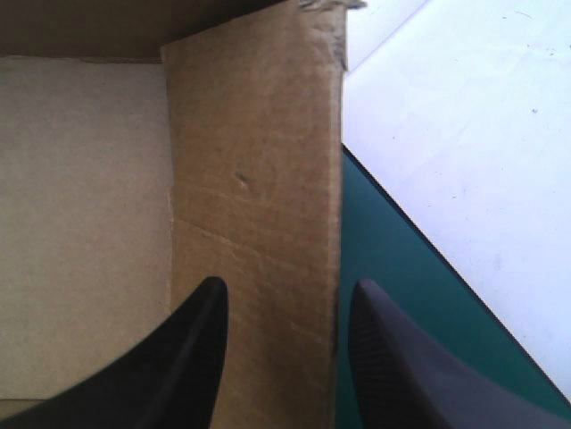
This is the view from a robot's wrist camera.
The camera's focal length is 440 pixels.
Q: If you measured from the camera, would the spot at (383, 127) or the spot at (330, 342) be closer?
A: spot at (330, 342)
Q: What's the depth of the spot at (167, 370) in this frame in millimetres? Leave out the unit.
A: 75
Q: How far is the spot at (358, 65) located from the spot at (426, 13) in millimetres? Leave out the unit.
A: 48
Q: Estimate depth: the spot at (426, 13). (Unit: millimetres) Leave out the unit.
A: 259
